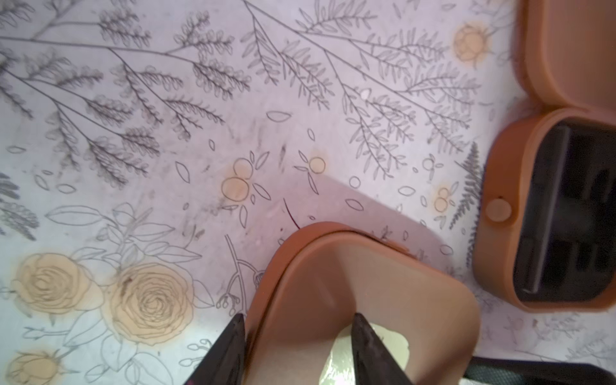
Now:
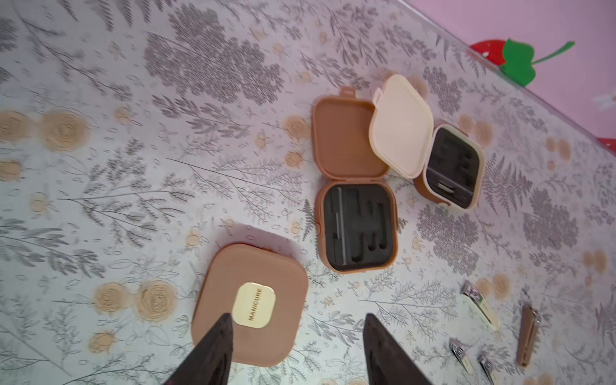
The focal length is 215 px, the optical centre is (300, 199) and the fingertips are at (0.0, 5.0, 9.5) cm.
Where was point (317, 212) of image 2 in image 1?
[504, 175]
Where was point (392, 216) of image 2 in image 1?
out of view
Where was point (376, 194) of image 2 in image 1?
out of view
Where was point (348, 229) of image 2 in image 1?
[553, 222]
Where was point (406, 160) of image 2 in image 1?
out of view
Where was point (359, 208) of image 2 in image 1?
[579, 183]
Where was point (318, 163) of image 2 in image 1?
[531, 66]
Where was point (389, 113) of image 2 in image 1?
out of view
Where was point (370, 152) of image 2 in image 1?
out of view
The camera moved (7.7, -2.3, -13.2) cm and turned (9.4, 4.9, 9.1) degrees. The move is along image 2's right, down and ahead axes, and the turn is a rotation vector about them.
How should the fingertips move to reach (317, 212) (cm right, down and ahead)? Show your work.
Match in image 1: (504, 175)
Lens distortion: small
Corrected for the turn = (504, 175) rotated by (-9.4, -4.9, -9.1) degrees = (466, 183)
Shift in x = 466 − 317 = 149 px
Pixels from centre = 466 − 300 = 166 px
Depth = (focal length × move right − pixels from centre × move ahead) / shift = (215 × 7.7 − 166 × (-13.2)) / 149 = (1655.5 − (-2191.2)) / 149 = 3846.7 / 149 = 25.8 cm
Right of the camera = (x − centre x) × depth / focal length = (317 − 300) × 25.8 / 215 = 2.0 cm
Down from the camera = (y − centre y) × depth / focal length = (212 − 199) × 25.8 / 215 = 1.6 cm
From the fingertips = (right, down, depth) − fingertips = (2.0, 1.6, 25.8) − (0.0, 5.0, 9.5) = (2.0, -3.4, 16.3) cm
Between the fingers? no
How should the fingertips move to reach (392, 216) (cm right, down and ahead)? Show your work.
Match in image 1: out of view, so can't triangulate
Depth by eye ≈ 28.3 cm
Right of the camera = (x − centre x) × depth / focal length = (392 − 300) × 28.3 / 215 = 12.1 cm
Down from the camera = (y − centre y) × depth / focal length = (216 − 199) × 28.3 / 215 = 2.2 cm
From the fingertips = (right, down, depth) − fingertips = (12.1, 2.2, 28.3) − (0.0, 5.0, 9.5) = (12.1, -2.8, 18.8) cm
Between the fingers? no
